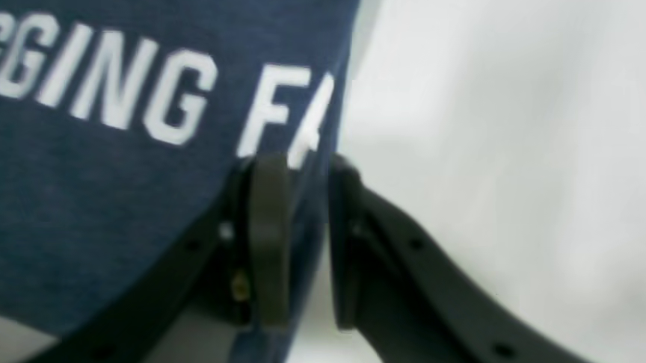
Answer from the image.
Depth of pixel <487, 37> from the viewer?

17.2cm from the camera.

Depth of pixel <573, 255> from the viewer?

15.0cm from the camera.

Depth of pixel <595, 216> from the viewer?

15.3cm from the camera.

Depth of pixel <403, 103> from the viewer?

17.0cm from the camera.

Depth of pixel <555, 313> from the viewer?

14.7cm from the camera.

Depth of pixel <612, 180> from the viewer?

15.5cm from the camera.

